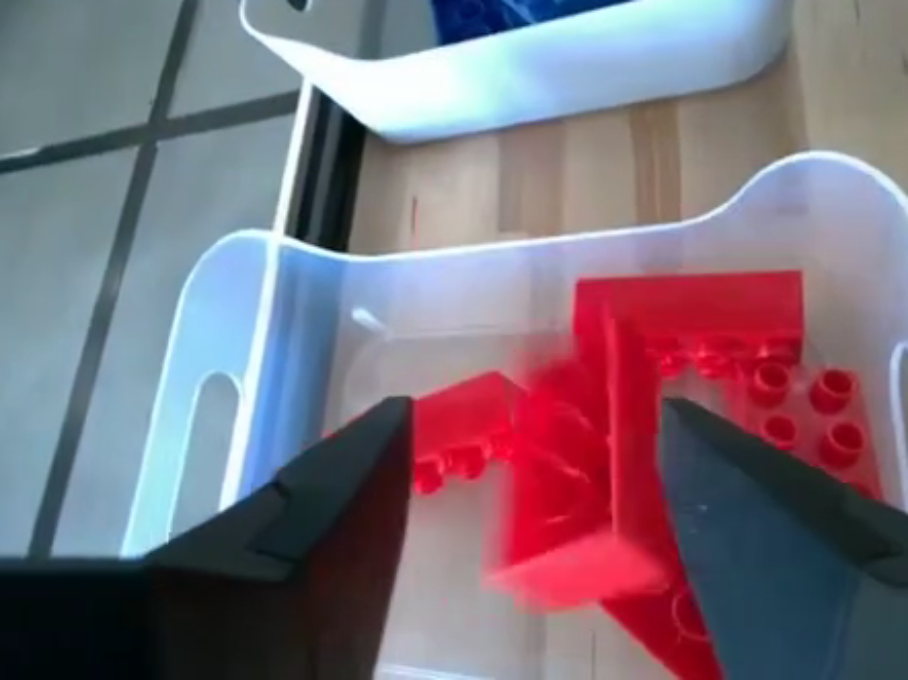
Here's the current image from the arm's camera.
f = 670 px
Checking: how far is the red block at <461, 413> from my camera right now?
around 8.2 inches
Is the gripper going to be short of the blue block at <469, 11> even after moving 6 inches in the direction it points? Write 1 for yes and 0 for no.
1
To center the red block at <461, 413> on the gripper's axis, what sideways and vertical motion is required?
left 0.7 inches, then down 1.7 inches
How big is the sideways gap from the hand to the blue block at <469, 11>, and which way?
left 0.7 inches
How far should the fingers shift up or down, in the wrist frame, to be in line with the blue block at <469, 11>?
up 3.2 inches
